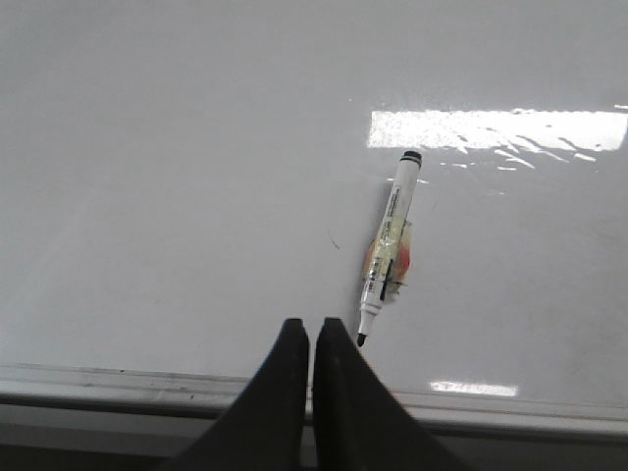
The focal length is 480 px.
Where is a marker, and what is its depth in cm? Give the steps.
Location: (393, 223)
Edges: (375, 245), (398, 251)
Size in pixels = sqrt((398 - 375)**2 + (251 - 245)**2) = 24 px
True size ~ 1.5 cm
Depth = focal length * true size / size in pixels = 480 * 1.5 / 24 = 30.0 cm
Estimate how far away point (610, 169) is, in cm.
37.1
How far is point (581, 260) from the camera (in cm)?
34.5
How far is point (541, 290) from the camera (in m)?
0.34
